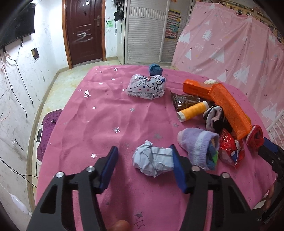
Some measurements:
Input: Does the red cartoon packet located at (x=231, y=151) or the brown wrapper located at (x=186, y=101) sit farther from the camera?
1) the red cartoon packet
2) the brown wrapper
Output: 2) the brown wrapper
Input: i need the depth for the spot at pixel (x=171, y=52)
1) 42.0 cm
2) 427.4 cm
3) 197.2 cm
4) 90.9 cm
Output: 3) 197.2 cm
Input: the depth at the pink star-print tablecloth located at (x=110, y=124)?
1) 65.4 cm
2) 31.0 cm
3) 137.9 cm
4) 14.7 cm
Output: 4) 14.7 cm
